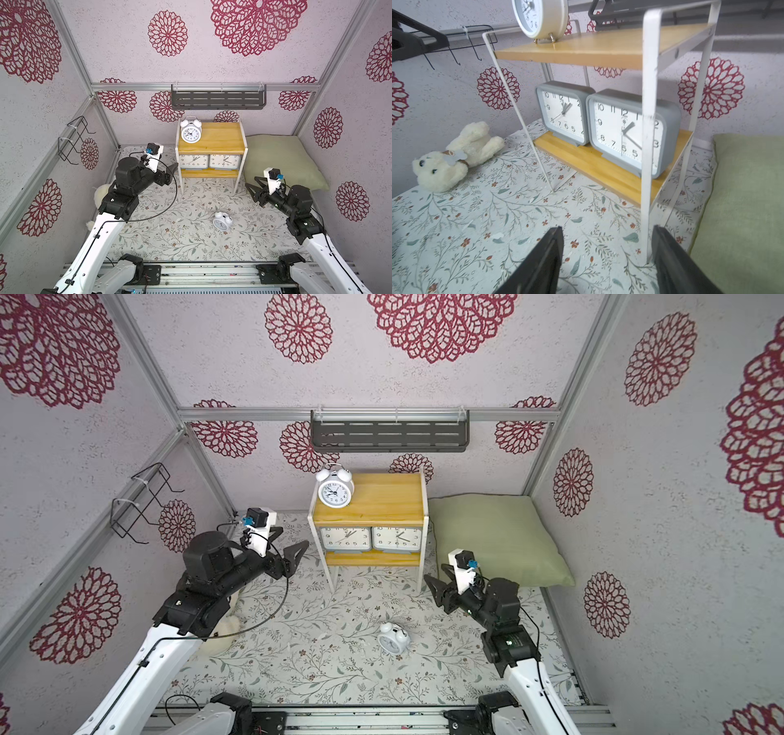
Operator: From the jaws, how far left or right is the grey clocks located at (615, 131), in cm?
Robot: The off-center distance of the grey clocks located at (615, 131) from the gripper centerline is 1.2 cm right.
Operator: Quick check: fingertips to the grey clocks located at (615, 131), along the approach axis, how far, in cm?
Robot: The along-axis distance from the fingertips to the grey clocks located at (615, 131) works out to 19.2 cm.
